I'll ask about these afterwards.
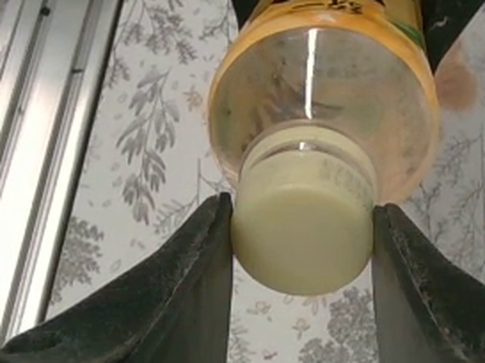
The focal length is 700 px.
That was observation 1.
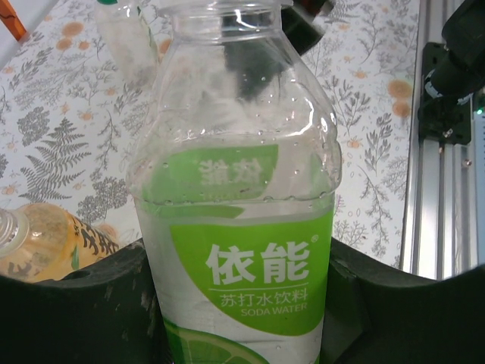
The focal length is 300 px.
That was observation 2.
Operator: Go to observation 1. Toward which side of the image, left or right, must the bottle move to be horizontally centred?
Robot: left
